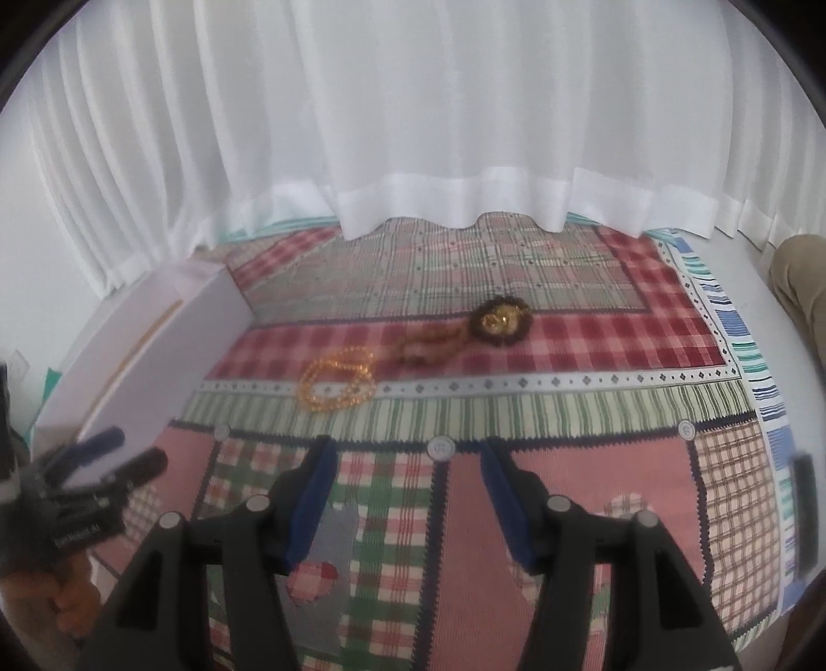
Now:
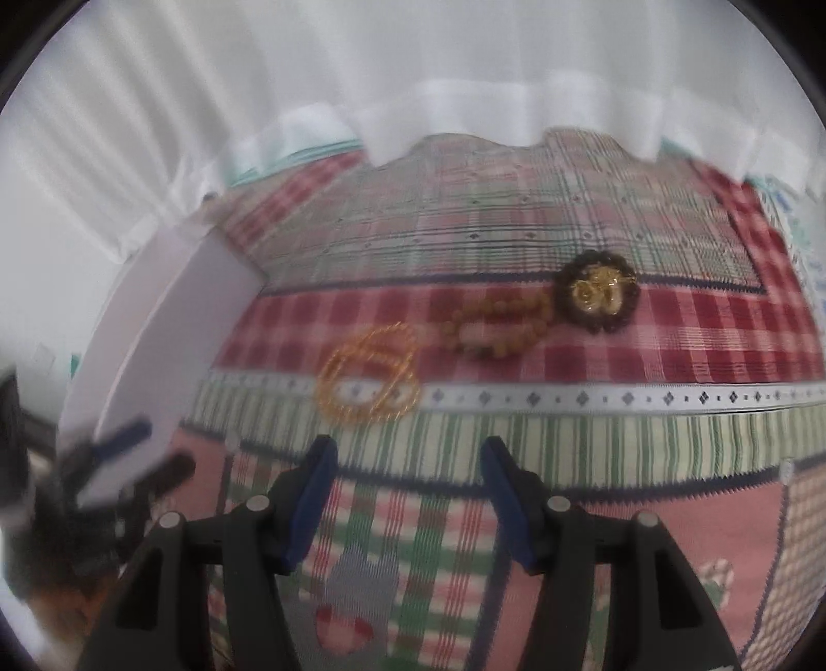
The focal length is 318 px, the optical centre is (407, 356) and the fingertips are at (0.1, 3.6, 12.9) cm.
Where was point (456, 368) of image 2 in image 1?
[400, 371]
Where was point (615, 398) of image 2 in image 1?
[513, 384]
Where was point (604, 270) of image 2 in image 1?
[506, 307]
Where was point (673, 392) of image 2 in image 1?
[560, 378]
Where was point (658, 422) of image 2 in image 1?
[549, 398]
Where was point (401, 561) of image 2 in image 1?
[360, 504]
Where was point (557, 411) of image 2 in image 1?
[471, 393]
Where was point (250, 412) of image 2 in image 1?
[239, 409]
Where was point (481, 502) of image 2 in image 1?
[419, 454]
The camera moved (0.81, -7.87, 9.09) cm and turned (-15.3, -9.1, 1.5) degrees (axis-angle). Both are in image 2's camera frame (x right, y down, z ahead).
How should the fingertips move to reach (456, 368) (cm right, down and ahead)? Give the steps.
Same point in image 1: (400, 371)
Lens distortion: small
Without the rotation = (400, 371) rotated by (15.3, 9.1, -1.5) degrees = (451, 284)
Shift in y = 284 - 368 = -84 px
Pixels from centre = 284 - 356 = -72 px
Depth = (focal length * move down - pixels from centre * move ahead) / shift = (318 * (-7.87) - (-72) * 9.09) / (-84) = (-2502.66 - (-654.48)) / (-84) = -1848.18 / (-84) = 22.0 cm
Right of the camera = (x - centre x) * depth / focal length = (456 - 407) * 22.0 / 318 = 3.4 cm
Down from the camera = (y - centre y) * depth / focal length = (368 - 356) * 22.0 / 318 = 0.8 cm
Offset = (right, down, depth) - fingertips = (3.4, 0.8, 22.0) - (0.1, 3.6, 12.9) = (3.3, -2.8, 9.1) cm
Between the fingers? no
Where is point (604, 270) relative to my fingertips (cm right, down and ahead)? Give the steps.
Same point in image 1: (506, 307)
Lens distortion: too large to triangulate
Estimated depth ≈ 20.5 cm
Right of the camera ≈ 15.2 cm
Down from the camera ≈ -6.7 cm
Offset = (right, down, depth) - fingertips = (15.2, -6.7, 20.5) - (0.1, 3.6, 12.9) = (15.1, -10.3, 7.6) cm
Between the fingers? no
